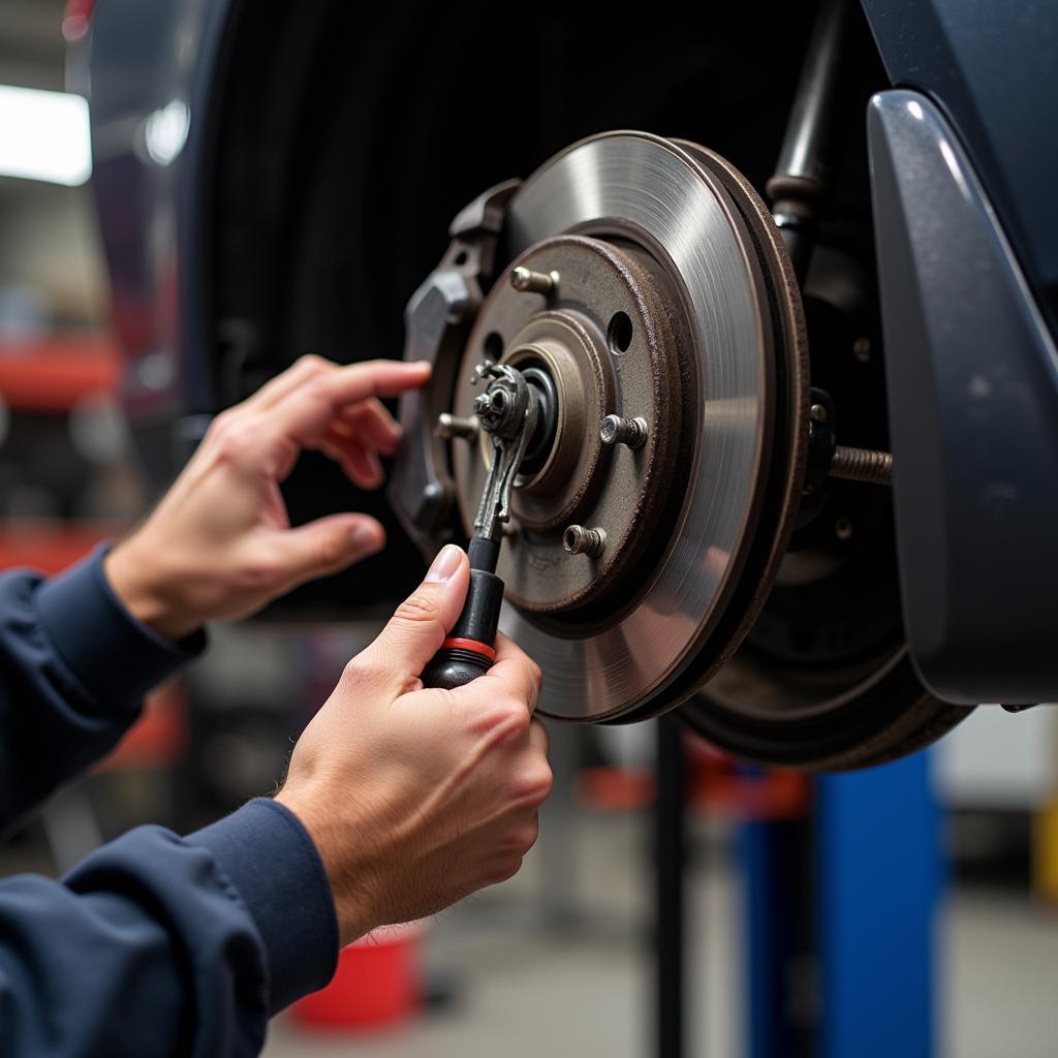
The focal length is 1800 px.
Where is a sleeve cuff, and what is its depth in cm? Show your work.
Position in the image: (278, 893)
Edge pixels: (245, 804), (314, 990)
Size in the image = √((314 − 245)² + (990 − 804)²) = 198 px
Actual size ≈ 8.3 cm
Distance = focal length × actual size / size in the image = 1800 × 8.3 / 198 = 75.5 cm
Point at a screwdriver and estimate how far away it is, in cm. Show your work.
Position in the image: (489, 522)
Edge pixels: (460, 684), (515, 369)
Size in the image = √((515 − 460)² + (684 − 369)²) = 320 px
Actual size ≈ 14.6 cm
Distance = focal length × actual size / size in the image = 1800 × 14.6 / 320 = 82.1 cm
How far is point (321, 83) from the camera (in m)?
1.164
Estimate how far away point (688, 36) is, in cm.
115.2
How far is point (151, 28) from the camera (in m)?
1.210
